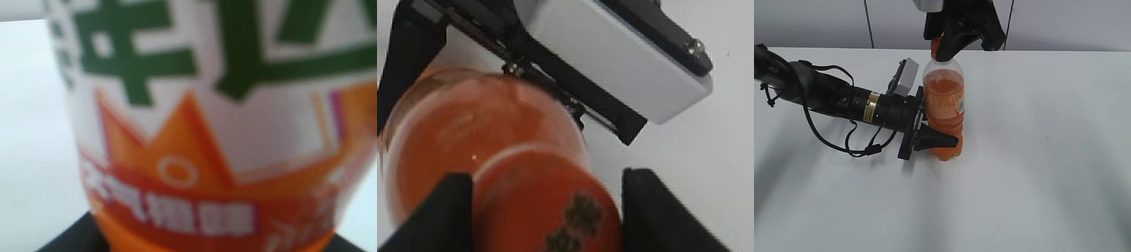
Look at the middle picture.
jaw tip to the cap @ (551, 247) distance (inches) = 0.5
